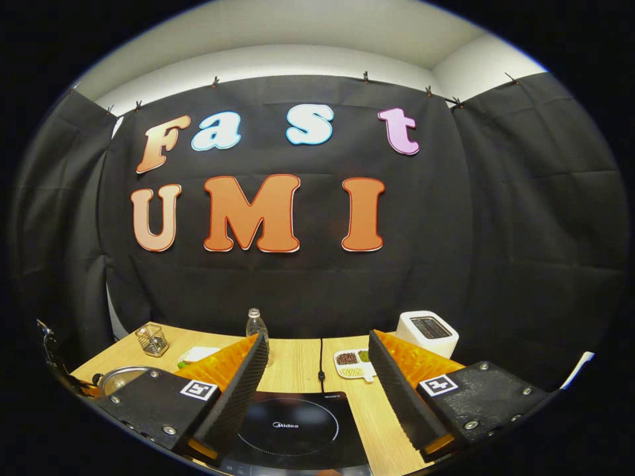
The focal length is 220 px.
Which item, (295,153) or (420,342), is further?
(295,153)

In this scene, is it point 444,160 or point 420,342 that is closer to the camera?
point 420,342

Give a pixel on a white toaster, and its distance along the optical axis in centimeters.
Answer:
(428, 330), 42.0 centimeters

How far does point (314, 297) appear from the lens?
2.357 feet

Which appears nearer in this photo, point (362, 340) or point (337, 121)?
point (362, 340)

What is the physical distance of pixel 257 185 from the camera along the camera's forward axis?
2.241 feet

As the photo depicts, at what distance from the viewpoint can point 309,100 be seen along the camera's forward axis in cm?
71.2

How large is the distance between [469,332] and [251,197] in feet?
3.74

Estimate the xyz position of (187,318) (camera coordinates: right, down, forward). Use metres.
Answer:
(-0.523, 0.367, 0.674)

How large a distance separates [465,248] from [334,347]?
720mm

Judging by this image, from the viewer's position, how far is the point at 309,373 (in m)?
0.47

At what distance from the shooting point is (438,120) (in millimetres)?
789

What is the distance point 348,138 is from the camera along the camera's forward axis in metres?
0.72

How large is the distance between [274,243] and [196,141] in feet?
1.87

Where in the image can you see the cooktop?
(292,430)

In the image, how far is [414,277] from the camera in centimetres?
75.0

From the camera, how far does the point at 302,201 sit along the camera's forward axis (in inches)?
27.75

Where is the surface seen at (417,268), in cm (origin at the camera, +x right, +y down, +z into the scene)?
(39.0, 13.1, 75.0)

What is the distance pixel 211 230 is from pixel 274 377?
57.0cm
